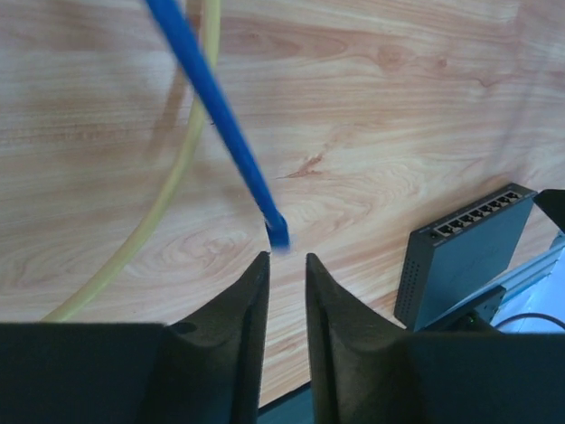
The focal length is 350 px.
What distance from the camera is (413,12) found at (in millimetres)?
187

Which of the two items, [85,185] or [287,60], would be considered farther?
[287,60]

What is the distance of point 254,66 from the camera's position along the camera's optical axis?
0.153 m

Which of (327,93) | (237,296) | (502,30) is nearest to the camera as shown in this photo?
(237,296)

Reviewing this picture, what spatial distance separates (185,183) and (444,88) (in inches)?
7.06

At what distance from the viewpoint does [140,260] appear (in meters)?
0.164

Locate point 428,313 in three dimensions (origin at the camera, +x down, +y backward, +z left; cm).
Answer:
(9.3, -31.9, -13.4)

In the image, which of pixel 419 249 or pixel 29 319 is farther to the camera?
pixel 419 249

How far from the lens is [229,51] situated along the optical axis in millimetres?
144

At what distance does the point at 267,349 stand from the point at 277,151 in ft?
0.482

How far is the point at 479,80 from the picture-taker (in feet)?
0.810

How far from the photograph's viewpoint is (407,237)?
28.7 centimetres

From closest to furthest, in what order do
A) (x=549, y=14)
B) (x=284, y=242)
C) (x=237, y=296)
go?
(x=237, y=296), (x=284, y=242), (x=549, y=14)

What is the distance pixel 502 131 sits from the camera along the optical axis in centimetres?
29.7

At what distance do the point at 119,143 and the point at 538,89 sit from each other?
338 mm

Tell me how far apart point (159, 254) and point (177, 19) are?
0.331ft

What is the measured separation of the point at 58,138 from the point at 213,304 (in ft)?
0.282

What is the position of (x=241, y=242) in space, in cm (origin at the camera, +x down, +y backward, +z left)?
(1.7, -19.3, 2.2)

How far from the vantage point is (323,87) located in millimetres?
177

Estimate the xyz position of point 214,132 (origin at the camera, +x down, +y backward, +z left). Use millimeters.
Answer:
(-35, -157, 30)

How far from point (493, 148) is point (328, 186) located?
18.6 cm

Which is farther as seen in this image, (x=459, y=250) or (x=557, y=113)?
(x=557, y=113)

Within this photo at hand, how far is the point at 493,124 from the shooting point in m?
0.285
